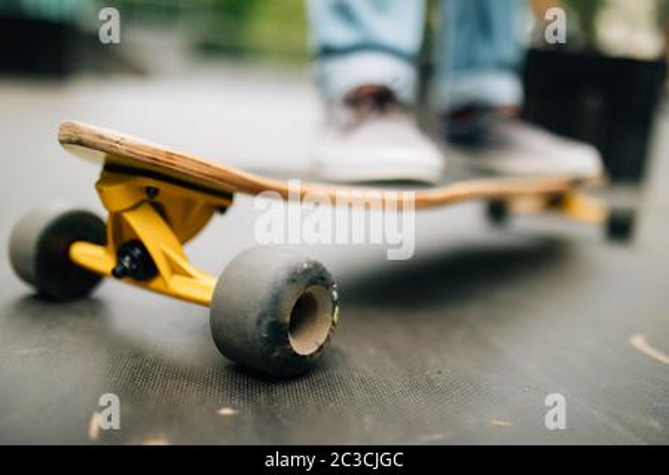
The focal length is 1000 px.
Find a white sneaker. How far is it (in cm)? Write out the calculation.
Pixel: (519, 147)
Edge pixels: (448, 132), (602, 166)
Apparent size = √((602 - 448)² + (166 - 132)²) = 158 px
Real size ≈ 25.2 cm
Distance from the camera = focal length × real size / apparent size = 1000 × 25.2 / 158 = 159.5 cm
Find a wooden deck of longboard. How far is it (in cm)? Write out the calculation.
Pixel: (254, 184)
Edge pixels: (63, 144), (593, 180)
Apparent size = √((593 - 63)² + (180 - 144)²) = 531 px
Real size ≈ 52.6 cm
Distance from the camera = focal length × real size / apparent size = 1000 × 52.6 / 531 = 99.1 cm
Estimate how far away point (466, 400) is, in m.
0.94
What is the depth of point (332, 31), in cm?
130.3
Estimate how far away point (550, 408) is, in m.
0.93
